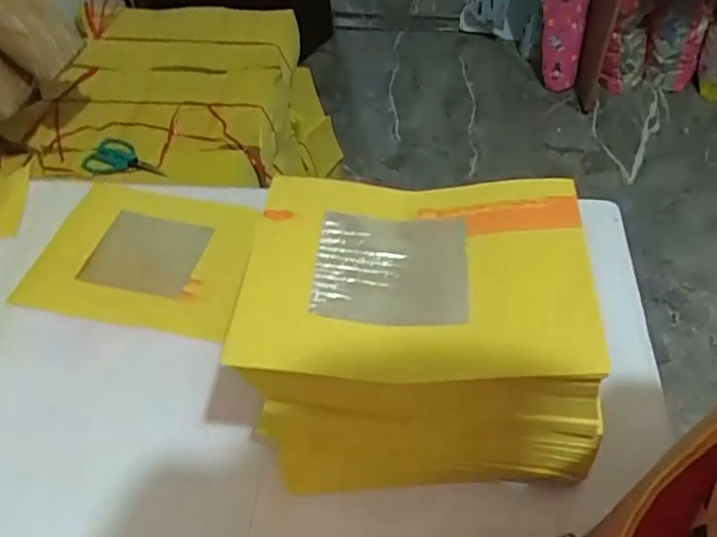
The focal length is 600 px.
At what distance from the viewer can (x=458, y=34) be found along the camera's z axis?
2271 millimetres

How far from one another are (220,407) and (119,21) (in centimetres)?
113.5

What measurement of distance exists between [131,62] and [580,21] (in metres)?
1.471

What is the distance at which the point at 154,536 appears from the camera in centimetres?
45.4

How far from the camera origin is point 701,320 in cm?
154.6

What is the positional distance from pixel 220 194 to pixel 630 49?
6.106 ft

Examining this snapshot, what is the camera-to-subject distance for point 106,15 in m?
1.328

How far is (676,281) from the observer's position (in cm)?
160.1

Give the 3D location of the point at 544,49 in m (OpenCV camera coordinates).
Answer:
(0.684, -0.806, 2.100)

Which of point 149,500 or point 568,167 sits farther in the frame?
point 568,167

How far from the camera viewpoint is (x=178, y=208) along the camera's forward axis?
633mm

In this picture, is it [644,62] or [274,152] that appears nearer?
[274,152]

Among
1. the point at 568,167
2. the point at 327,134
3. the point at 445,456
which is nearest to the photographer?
the point at 445,456

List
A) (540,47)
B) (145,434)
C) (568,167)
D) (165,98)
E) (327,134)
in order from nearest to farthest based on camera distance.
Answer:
1. (145,434)
2. (165,98)
3. (327,134)
4. (568,167)
5. (540,47)

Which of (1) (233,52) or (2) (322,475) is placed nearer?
(2) (322,475)

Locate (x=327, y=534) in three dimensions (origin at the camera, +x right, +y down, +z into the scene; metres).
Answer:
(-0.022, 0.197, 0.463)

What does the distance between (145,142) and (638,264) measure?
4.187 ft

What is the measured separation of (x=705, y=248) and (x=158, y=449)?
1655 millimetres

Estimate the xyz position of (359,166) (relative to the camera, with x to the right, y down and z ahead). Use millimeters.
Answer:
(6, -339, 1964)

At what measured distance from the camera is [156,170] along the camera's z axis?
111.0cm

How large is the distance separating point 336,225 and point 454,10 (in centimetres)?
259.4

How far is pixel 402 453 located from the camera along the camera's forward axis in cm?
43.1

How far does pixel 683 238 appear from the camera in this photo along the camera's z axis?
1.678m
